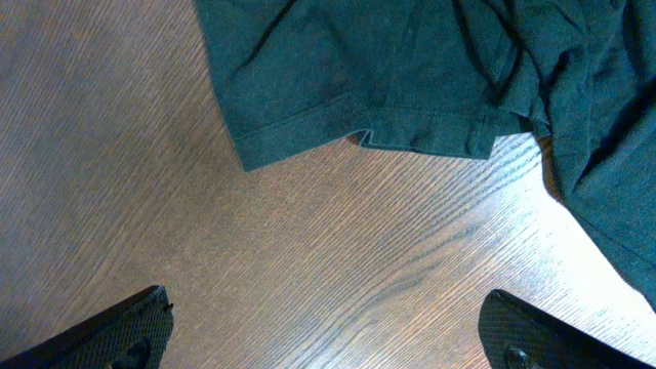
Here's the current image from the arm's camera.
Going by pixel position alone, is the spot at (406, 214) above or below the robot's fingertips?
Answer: above
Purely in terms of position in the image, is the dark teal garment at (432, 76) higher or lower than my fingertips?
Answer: higher
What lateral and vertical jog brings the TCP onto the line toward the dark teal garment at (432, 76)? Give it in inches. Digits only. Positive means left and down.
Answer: -2.5, -1.9
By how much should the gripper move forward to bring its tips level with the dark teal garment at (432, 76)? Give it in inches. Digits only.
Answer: 5.3
